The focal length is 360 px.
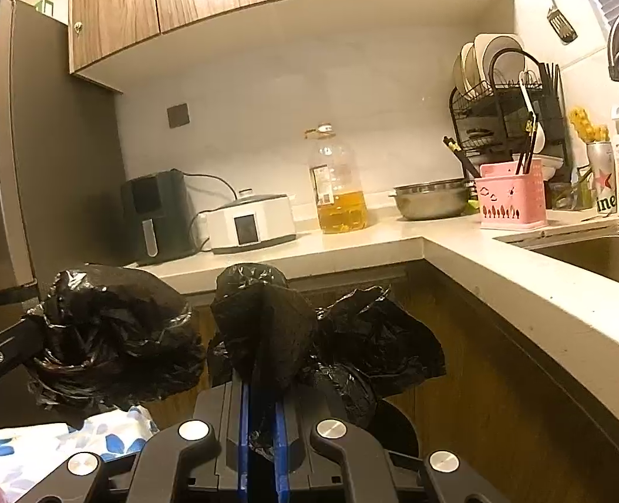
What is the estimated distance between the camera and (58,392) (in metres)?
0.15

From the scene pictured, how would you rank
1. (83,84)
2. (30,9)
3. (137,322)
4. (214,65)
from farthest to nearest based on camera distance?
1. (214,65)
2. (83,84)
3. (30,9)
4. (137,322)

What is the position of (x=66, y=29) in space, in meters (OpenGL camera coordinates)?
(-0.859, 0.858, -0.935)

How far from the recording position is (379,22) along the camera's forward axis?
115.1cm

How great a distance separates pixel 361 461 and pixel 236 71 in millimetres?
1443

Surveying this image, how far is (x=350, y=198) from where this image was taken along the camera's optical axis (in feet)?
3.62

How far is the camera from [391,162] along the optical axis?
1295 mm

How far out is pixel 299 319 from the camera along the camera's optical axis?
0.11 m

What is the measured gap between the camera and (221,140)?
131.3cm

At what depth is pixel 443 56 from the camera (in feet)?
3.99

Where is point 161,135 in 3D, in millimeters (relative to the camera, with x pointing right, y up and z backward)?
(-582, 476, -1323)

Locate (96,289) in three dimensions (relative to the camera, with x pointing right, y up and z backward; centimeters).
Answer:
(-9.9, -1.7, -14.8)

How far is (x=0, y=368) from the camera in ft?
0.36

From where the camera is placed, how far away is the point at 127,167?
1.34m

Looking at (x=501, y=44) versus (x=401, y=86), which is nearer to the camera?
(x=501, y=44)

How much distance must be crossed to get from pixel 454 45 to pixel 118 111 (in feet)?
4.64

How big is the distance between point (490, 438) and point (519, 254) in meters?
0.28

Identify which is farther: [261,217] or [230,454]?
[261,217]

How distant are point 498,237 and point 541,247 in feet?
0.32

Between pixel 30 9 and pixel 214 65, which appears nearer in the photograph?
pixel 30 9

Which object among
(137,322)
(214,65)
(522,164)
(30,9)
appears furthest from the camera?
(214,65)

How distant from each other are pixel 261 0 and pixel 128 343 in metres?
1.08

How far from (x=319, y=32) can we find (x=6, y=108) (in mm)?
1088
